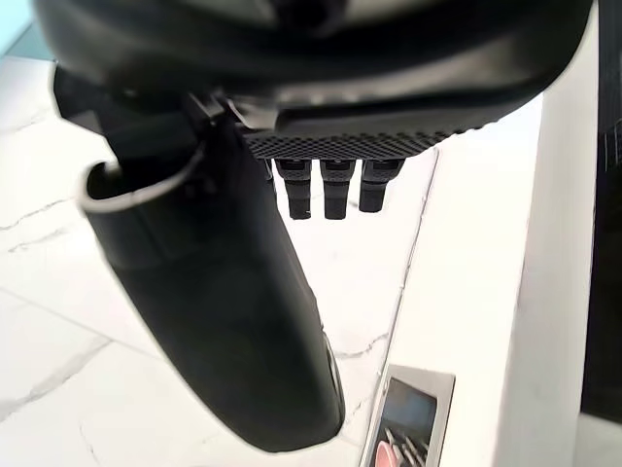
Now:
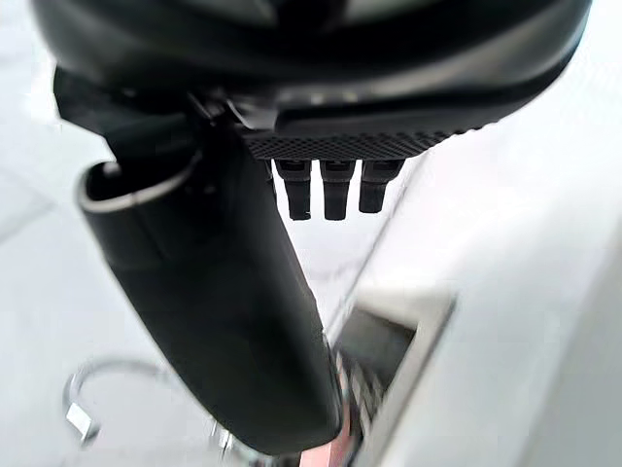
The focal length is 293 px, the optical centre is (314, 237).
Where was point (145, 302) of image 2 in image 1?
on the gripper
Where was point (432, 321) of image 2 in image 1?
[443, 400]
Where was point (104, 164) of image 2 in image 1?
on the gripper
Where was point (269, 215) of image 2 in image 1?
on the gripper
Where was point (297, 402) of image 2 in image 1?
on the gripper
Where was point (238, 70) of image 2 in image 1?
on the gripper
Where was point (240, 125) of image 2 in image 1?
on the gripper
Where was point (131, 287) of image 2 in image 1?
on the gripper
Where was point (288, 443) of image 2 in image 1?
on the gripper
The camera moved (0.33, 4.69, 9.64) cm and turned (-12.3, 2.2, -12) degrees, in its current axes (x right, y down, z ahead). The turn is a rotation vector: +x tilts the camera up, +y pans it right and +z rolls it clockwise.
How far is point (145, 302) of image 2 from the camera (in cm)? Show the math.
Match in image 1: it moves with the camera, so can't triangulate
Depth by eye ≈ 5.7 cm
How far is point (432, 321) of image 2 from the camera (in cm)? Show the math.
Match in image 1: (443, 400)
Lens distortion: small
With the camera's turn undone = (443, 400) rotated by (12.3, -2.2, 12) degrees = (392, 343)
Shift in x = 392 - 432 = -40 px
Pixels from centre = 392 - 314 = 78 px
Depth = (focal length * move right - pixels from centre * move ahead) / shift = (293 * 0.33 - 78 * 9.64) / (-40) = (96.69 - 751.92) / (-40) = -655.23 / (-40) = 16.4 cm
